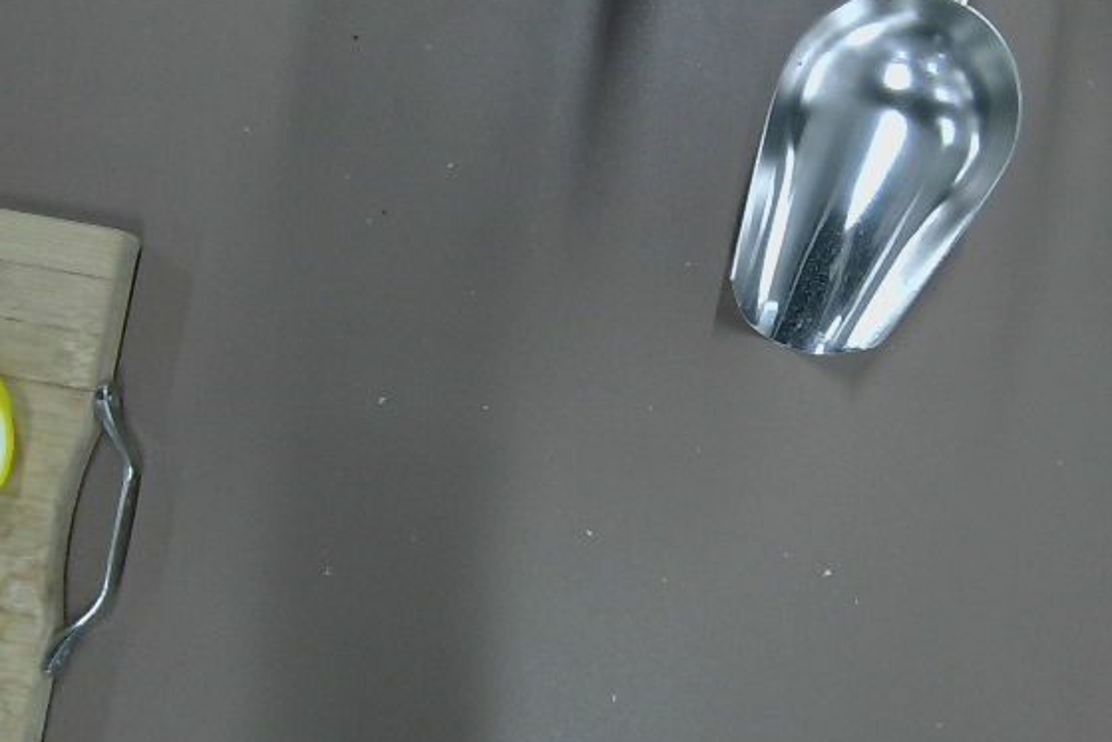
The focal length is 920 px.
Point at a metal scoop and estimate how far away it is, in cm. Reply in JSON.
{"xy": [876, 191], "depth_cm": 37.9}
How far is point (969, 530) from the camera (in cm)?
39.9
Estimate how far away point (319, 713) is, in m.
0.378
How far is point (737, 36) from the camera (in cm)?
40.4
